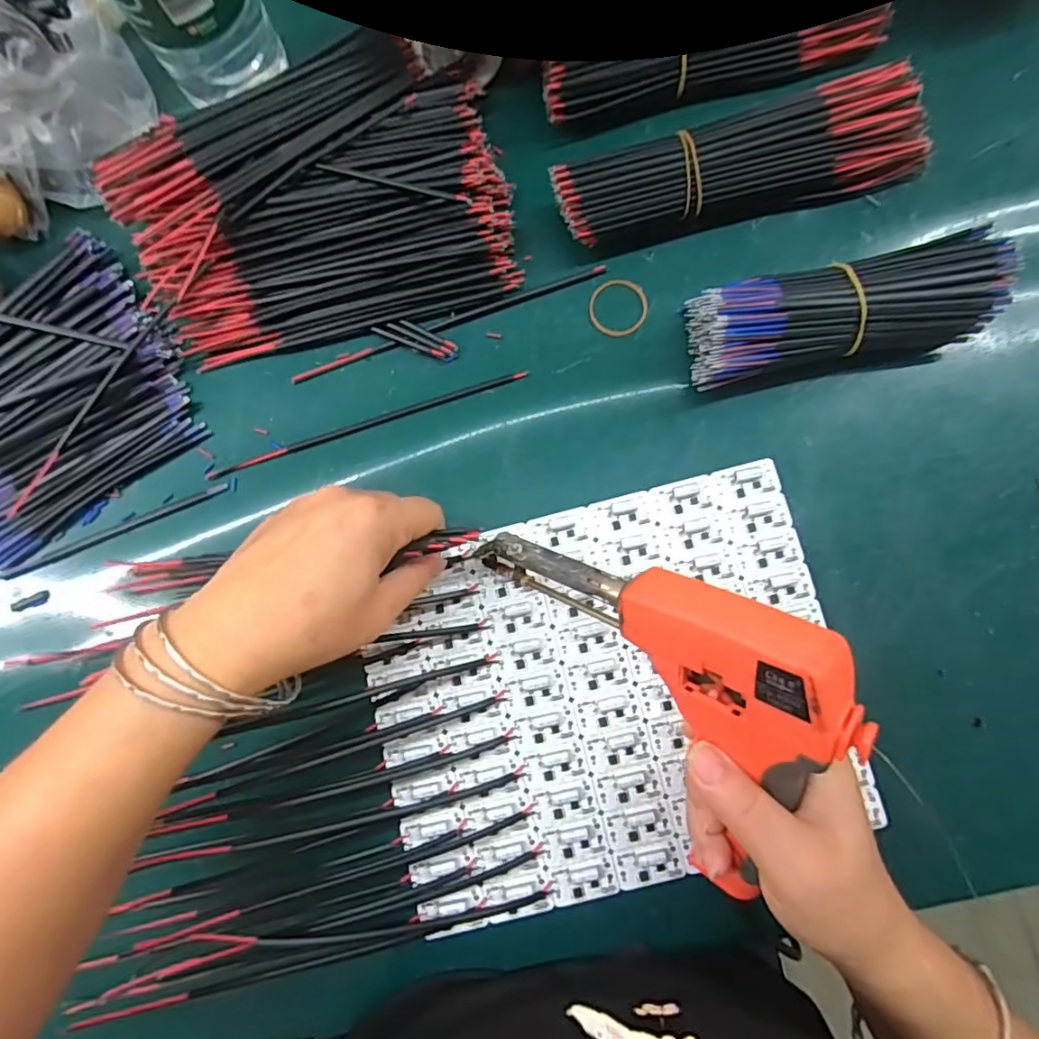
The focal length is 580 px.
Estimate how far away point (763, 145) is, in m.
0.298
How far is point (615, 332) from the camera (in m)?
0.332
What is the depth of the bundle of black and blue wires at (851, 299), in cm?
30.3
